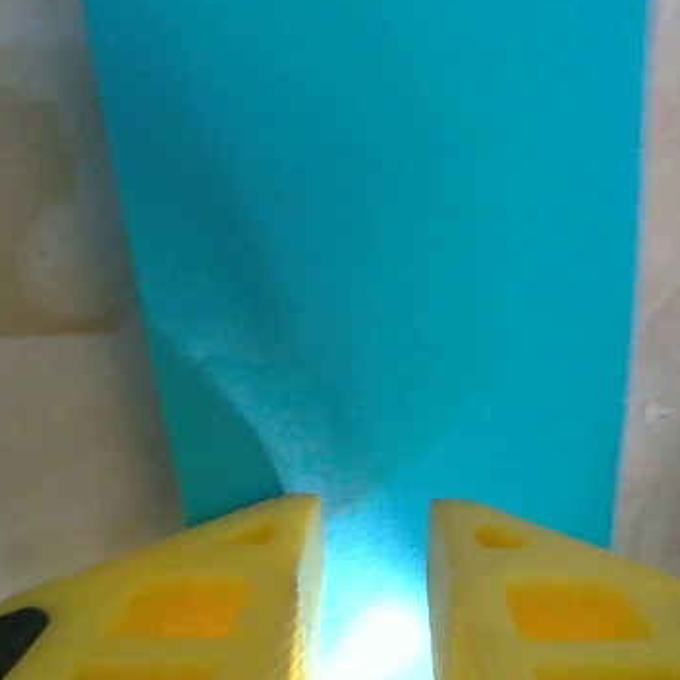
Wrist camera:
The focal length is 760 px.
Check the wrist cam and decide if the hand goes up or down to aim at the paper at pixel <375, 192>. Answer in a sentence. Going by the hand-eye camera, the hand must shift toward the paper at pixel <375, 192> up.
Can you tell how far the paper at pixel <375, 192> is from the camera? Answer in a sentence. In this image, the depth of the paper at pixel <375, 192> is roughly 92 millimetres.
